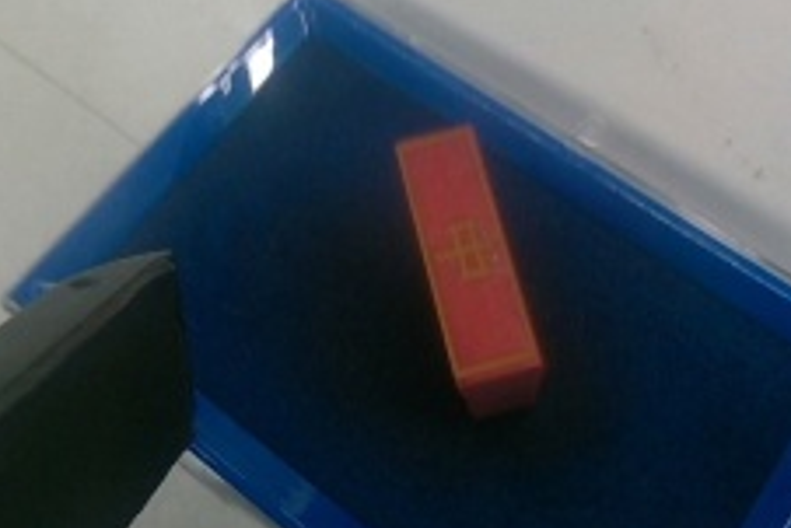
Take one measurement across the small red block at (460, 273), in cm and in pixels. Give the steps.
True size ≈ 1.0 cm
Edges: (427, 283), (511, 258)
Apparent size = √((511 - 427)² + (283 - 258)²) = 88 px
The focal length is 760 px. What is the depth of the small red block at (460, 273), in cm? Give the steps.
Depth = focal length × true size / apparent size = 760 × 1.0 / 88 = 8.6 cm
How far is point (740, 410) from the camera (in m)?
0.128
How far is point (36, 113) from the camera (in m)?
0.166
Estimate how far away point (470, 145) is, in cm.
9.7
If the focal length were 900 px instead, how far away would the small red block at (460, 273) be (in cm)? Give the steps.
Depth = focal length × true size / apparent size = 900 × 1.0 / 88 = 10.2 cm
